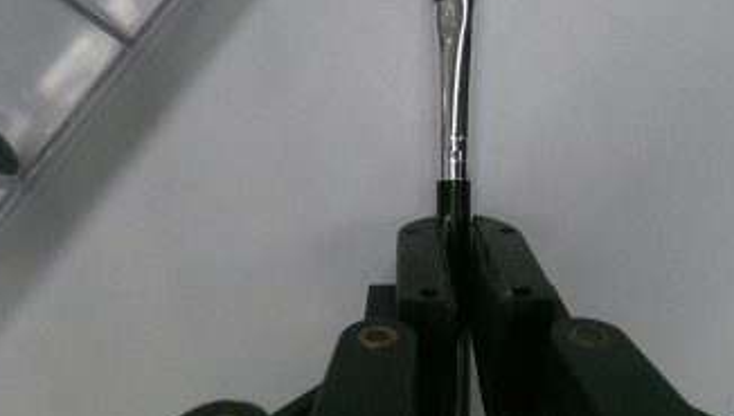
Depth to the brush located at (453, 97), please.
Approximately 11.1 centimetres.

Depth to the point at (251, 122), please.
Approximately 11.6 centimetres.

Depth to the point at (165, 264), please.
Approximately 11.5 centimetres.

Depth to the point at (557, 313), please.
Approximately 7.2 centimetres.

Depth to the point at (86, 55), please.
Approximately 11.7 centimetres.

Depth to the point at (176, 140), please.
Approximately 11.7 centimetres.

